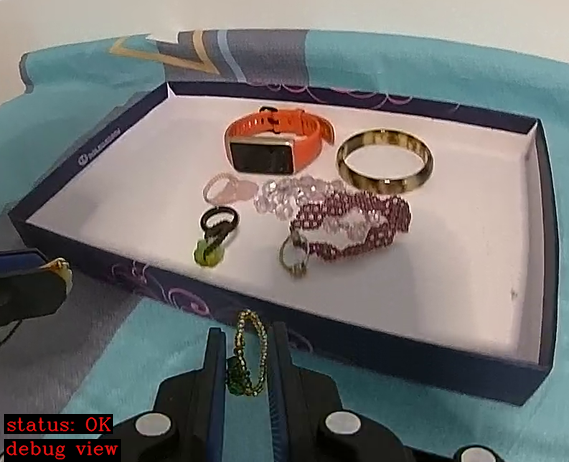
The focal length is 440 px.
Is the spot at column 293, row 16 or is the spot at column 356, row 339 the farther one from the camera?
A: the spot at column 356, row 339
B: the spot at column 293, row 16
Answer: B
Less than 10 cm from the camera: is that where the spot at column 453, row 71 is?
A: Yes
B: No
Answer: B
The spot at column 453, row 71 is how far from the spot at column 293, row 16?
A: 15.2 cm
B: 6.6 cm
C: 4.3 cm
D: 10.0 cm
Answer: A
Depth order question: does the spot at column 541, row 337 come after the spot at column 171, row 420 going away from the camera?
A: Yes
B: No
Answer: A
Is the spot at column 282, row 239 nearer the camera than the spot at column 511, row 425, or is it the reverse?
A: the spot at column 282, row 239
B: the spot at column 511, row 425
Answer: B
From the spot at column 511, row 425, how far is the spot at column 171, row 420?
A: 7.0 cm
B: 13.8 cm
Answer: B
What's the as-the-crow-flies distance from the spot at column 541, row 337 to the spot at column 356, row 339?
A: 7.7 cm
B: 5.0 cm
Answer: A
